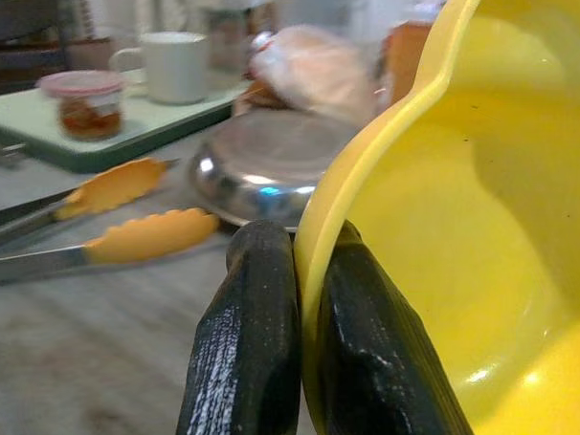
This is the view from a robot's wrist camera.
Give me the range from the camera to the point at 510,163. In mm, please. 127mm.
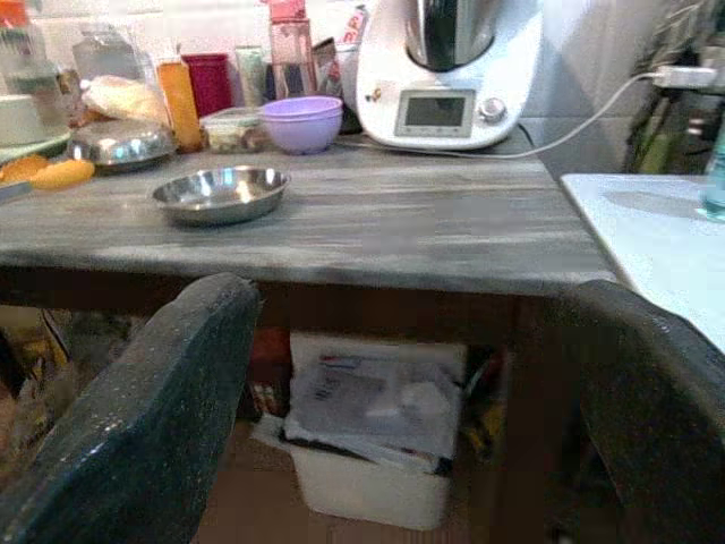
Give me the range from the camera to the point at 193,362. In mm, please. 67mm.
